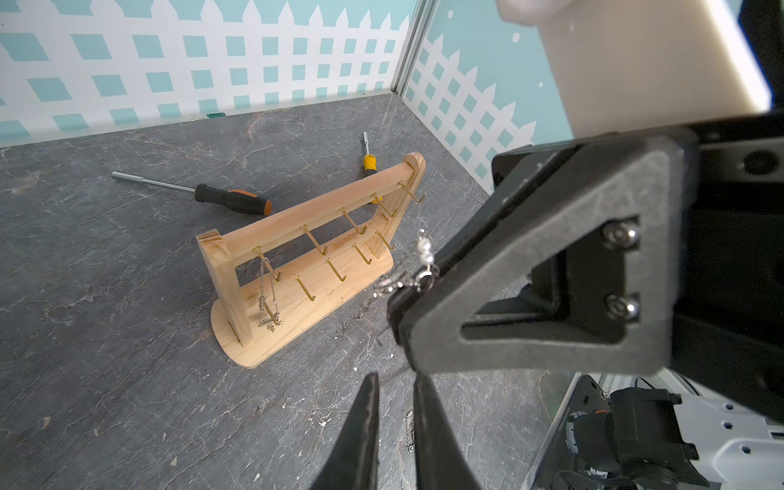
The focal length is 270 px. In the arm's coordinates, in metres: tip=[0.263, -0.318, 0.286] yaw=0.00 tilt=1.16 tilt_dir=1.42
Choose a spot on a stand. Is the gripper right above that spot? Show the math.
Stand: at (323, 209)
Where the gripper would land: (395, 392)
Gap right in the picture ≈ -0.038 m
Gap up in the picture ≈ 0.148 m
Picture right, in the arm's axes = (cos(yaw), sin(yaw)) = (cos(0.00), sin(0.00)) = (1.000, 0.000)
Picture up, in the arm's axes = (-sin(yaw), cos(yaw)) = (0.000, 1.000)
Move = gap right × picture right + gap up × picture up = -0.038 × (1.000, 0.000) + 0.148 × (0.000, 1.000) = (-0.038, 0.148) m
New position = tip + move = (0.263, -0.318) + (-0.038, 0.148) = (0.225, -0.170) m
Distance to move = √((-0.038)² + 0.148²) = 0.153 m
Lined up (within 0.02 m)? 0.153 ≥ 0.02, so no
